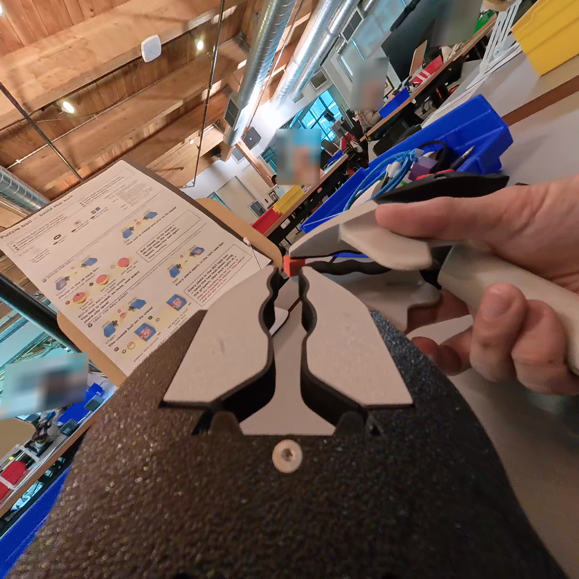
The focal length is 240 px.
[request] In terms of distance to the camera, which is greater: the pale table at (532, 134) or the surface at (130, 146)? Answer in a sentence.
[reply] My answer is the surface at (130, 146).
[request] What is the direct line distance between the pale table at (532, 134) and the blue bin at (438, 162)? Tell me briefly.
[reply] About 148 mm.
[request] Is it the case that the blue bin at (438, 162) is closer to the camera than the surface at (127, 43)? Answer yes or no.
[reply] Yes
